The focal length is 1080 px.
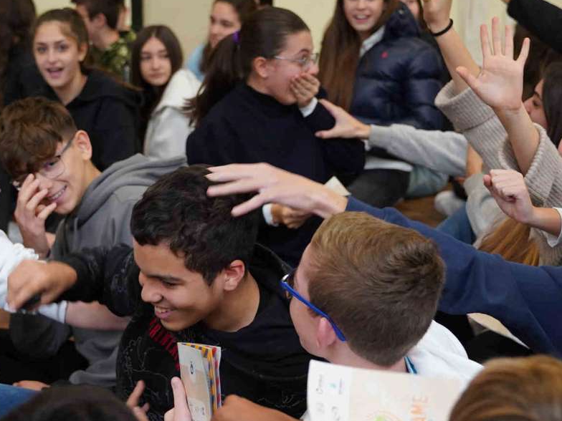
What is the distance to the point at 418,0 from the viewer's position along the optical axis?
642 centimetres

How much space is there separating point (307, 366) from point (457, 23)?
7.49m

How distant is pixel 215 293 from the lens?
2.02m

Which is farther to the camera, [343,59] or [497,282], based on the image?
[343,59]

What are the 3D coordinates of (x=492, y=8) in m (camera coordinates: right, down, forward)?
(1.77, -1.69, 9.16)

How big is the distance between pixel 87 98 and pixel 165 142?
1.88 ft

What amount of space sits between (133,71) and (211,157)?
165 cm

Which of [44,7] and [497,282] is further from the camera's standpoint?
[44,7]

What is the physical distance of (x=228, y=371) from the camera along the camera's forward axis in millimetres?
2005

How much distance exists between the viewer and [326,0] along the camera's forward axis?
29.2 ft

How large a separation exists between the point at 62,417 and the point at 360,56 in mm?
4016

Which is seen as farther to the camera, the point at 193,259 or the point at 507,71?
the point at 507,71

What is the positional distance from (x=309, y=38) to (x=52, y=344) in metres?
1.43

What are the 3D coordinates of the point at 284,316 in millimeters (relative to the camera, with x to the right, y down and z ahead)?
(7, 202, 2051)

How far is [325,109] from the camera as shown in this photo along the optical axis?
12.3ft

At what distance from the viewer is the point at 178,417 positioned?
1.49 meters

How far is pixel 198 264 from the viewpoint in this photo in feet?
6.49

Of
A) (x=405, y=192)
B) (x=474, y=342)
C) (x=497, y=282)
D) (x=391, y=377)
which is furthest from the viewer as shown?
(x=405, y=192)

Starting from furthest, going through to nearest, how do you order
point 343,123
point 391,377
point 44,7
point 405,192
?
point 44,7
point 405,192
point 343,123
point 391,377

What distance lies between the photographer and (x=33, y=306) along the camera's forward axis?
235 cm

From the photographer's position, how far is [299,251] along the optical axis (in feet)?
10.8

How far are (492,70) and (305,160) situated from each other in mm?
1072

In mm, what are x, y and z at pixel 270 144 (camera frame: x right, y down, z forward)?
(-36, -222, 3637)
